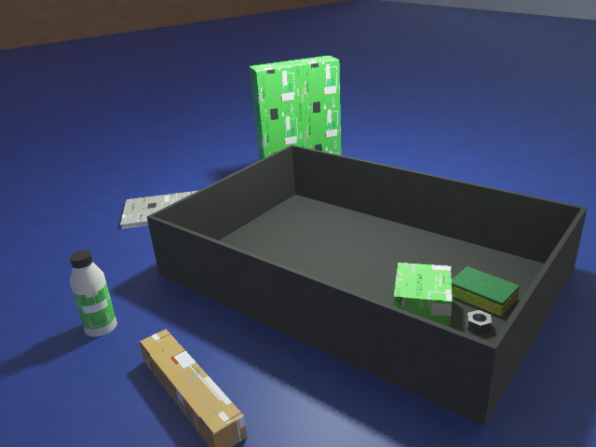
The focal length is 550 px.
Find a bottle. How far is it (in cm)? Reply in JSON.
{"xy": [91, 295], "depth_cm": 81.0}
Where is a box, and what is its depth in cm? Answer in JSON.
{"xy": [425, 291], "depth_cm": 79.1}
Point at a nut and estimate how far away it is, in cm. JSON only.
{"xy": [479, 322], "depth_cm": 78.9}
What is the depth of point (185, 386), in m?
0.686
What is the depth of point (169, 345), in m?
0.759
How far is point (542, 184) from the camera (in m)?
1.225
